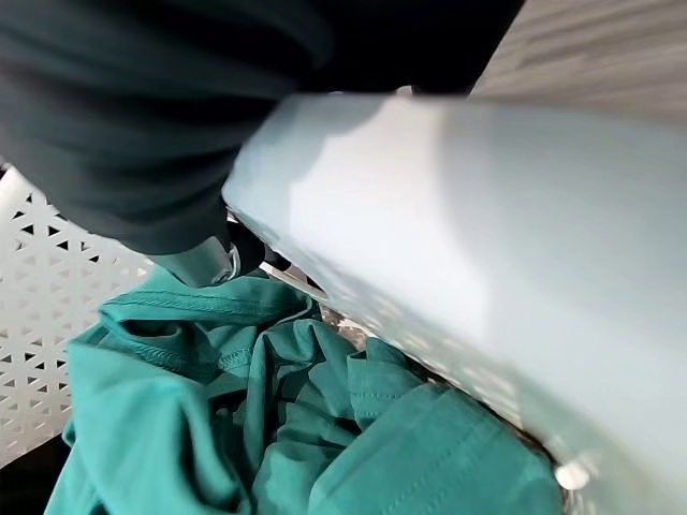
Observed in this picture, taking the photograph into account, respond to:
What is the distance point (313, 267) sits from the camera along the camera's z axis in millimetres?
75

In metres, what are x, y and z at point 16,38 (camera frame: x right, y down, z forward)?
(-0.037, -0.028, 0.040)

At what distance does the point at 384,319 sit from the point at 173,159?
5.5 centimetres

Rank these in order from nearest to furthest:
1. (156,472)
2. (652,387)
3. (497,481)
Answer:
(652,387)
(497,481)
(156,472)

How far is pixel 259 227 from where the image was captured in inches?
3.02

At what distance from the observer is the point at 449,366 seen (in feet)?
0.253

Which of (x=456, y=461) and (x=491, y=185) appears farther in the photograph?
(x=456, y=461)

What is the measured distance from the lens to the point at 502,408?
7.9 centimetres

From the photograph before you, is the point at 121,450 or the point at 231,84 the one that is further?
the point at 121,450

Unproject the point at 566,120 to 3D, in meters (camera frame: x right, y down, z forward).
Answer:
(0.029, -0.019, 0.042)

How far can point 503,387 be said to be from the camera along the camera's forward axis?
0.214ft

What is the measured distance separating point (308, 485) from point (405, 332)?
0.214 feet

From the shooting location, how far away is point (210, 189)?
0.072 metres

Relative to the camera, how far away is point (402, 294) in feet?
0.200

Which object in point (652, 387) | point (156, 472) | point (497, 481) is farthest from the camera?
point (156, 472)

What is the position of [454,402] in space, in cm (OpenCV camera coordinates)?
(3.5, 3.6, 9.4)

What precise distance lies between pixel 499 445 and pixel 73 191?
11.6 centimetres

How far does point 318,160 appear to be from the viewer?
0.203 ft

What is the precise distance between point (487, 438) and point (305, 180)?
3.12 inches

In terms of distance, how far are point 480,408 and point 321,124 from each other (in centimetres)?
8.1

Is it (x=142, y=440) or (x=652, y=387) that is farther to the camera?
(x=142, y=440)

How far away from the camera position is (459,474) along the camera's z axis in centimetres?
8.5
